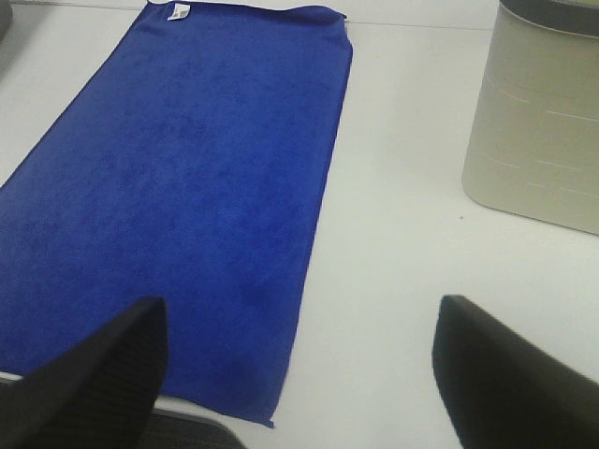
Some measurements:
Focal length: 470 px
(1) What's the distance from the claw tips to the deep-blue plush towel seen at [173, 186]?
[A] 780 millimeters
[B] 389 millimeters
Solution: B
